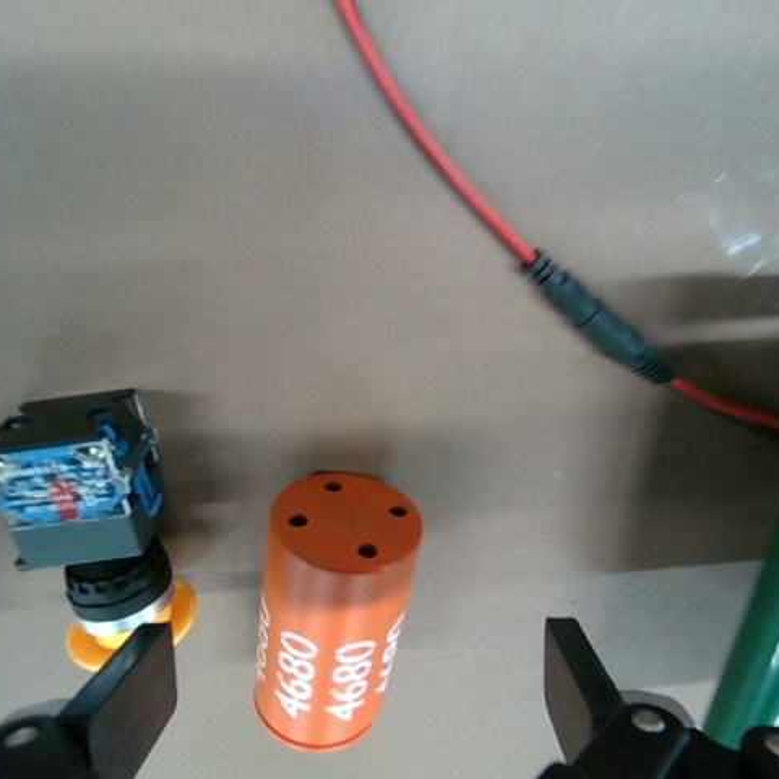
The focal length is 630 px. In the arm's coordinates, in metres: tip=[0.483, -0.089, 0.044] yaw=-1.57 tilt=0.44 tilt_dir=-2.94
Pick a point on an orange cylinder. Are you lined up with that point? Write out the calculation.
Orange cylinder: pixel (340, 633)
Going straight down, the gripper lands at: (361, 601)
Offset right in the picture ≈ -0.006 m
Offset up in the picture ≈ -0.011 m
Picture right, in the arm's axes = (cos(yaw), sin(yaw)) = (cos(-1.57), sin(-1.57)) = (0.001, -1.000)
Picture up, in the arm's axes = (-sin(yaw), cos(yaw)) = (1.000, 0.001)
Move = offset right * picture right + offset up * picture up = -0.006 * (0.001, -1.000) + (-0.011) * (1.000, 0.001) = (-0.011, 0.006) m
Goal = tip + move = (0.483, -0.089) + (-0.011, 0.006) = (0.472, -0.083) m
Distance to move = sqrt((-0.011)^2 + 0.006^2) = 0.013 m
Lined up (within 0.02 m)? 0.013 < 0.02, so yes
